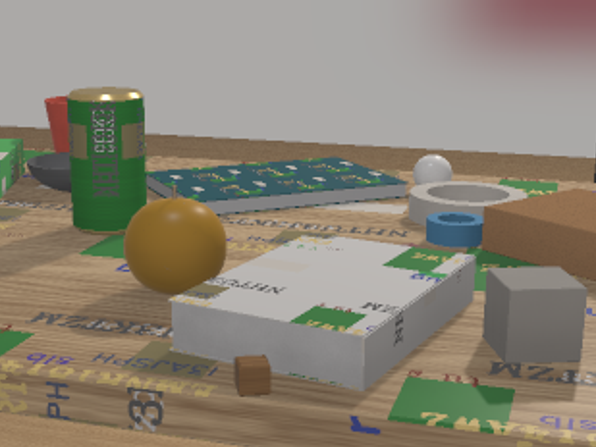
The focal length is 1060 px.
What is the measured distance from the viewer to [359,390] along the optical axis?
594 mm

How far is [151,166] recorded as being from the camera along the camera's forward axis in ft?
4.050

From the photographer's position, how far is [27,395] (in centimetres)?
61.9

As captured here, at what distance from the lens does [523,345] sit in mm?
636

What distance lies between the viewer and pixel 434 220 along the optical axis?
911 millimetres

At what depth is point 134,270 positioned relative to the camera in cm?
74.2

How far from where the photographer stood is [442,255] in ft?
2.462

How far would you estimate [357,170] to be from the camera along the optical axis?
3.754ft

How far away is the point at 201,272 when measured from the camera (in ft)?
2.416

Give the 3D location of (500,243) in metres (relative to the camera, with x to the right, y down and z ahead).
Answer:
(0.165, 0.017, 0.875)
